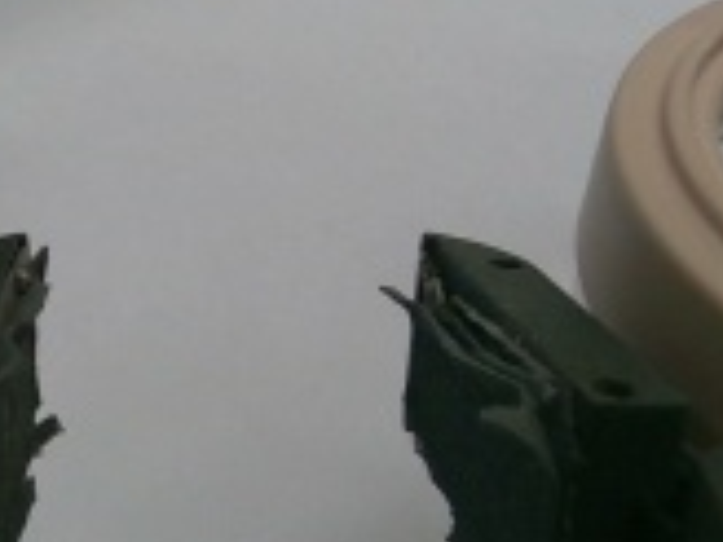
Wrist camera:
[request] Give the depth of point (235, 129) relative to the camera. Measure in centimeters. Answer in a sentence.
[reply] Point (235, 129) lies at roughly 26.4cm from the camera.
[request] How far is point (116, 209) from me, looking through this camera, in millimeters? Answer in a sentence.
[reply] Point (116, 209) sits 236mm from the camera.
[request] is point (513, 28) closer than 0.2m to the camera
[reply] no
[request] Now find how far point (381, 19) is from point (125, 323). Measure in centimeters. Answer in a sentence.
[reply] The vector from point (125, 323) to point (381, 19) has a length of 15.1cm.
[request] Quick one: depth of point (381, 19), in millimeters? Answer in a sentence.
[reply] The camera is separated from point (381, 19) by 312mm.
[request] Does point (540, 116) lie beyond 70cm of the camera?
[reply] no
